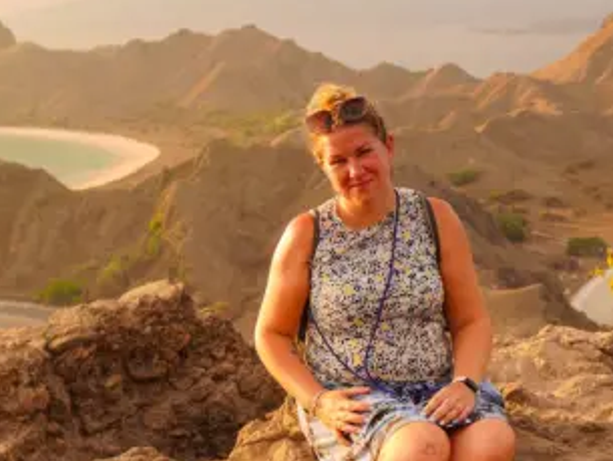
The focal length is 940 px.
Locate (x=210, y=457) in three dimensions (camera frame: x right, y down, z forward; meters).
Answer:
(-0.72, 1.73, 7.42)

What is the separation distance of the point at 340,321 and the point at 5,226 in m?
42.0

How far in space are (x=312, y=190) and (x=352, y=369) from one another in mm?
34476

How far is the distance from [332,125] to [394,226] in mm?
517

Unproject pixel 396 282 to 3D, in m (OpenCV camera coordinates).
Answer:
(0.39, 0.22, 4.00)

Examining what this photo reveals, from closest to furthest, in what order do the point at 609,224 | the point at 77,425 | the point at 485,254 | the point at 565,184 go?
the point at 77,425, the point at 485,254, the point at 609,224, the point at 565,184

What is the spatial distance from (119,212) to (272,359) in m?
38.7

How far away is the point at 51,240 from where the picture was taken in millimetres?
41864

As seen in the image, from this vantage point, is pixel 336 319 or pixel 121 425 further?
pixel 121 425

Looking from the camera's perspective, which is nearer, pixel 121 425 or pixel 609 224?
pixel 121 425

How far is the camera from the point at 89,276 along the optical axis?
38967mm

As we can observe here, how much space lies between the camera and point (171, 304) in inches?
308

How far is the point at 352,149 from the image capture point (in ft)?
13.0

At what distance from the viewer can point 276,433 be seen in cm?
464

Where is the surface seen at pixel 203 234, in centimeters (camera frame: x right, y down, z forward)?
(-371, 12, 3535)

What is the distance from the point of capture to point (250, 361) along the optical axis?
7.98 m

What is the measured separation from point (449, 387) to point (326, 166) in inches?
42.3

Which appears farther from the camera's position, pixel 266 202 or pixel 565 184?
pixel 565 184

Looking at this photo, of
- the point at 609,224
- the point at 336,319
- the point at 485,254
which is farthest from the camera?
the point at 609,224

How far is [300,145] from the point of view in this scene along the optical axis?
4155 centimetres

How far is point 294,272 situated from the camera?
4112 millimetres

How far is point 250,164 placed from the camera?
129 ft

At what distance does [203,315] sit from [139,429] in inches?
44.4
